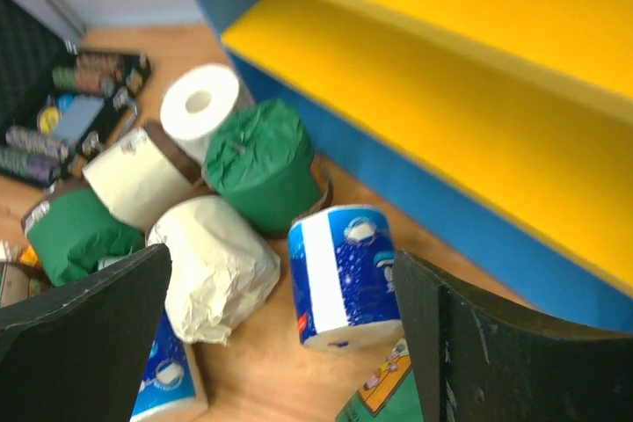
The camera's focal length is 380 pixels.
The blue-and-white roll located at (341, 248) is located 185mm from the end effector's fingertips.
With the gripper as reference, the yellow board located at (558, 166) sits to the right.
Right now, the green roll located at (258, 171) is 233mm from the gripper tips.
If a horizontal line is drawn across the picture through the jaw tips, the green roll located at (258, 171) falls above it.
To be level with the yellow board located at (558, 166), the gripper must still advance 113mm.
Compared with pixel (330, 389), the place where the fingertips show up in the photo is higher.
